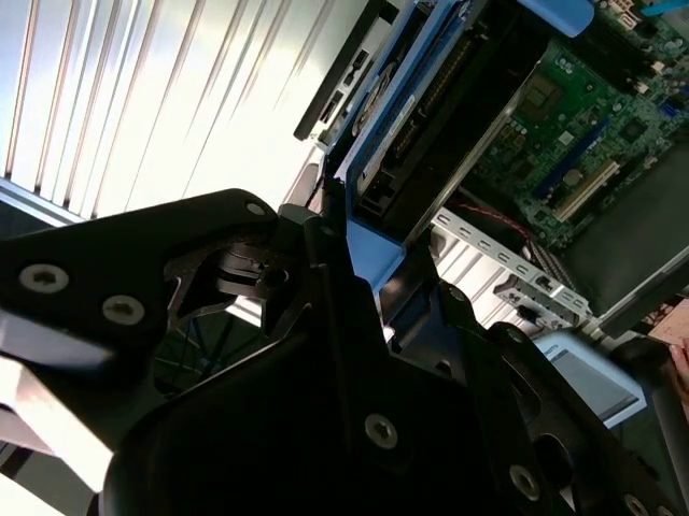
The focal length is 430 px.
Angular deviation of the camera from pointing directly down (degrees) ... 31
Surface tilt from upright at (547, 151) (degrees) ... 89
